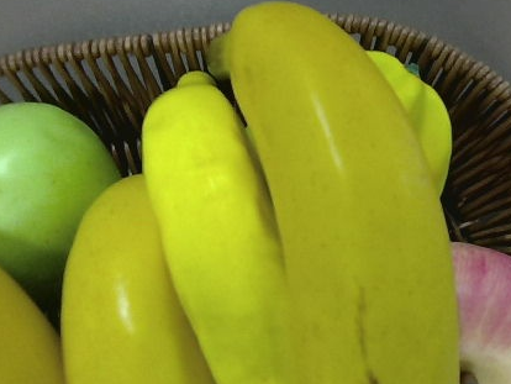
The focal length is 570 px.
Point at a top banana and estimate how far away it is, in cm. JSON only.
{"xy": [358, 211], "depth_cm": 10.6}
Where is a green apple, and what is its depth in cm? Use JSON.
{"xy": [21, 175], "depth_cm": 19.1}
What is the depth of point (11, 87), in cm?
24.1
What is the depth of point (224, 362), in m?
0.122
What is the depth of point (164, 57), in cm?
23.1
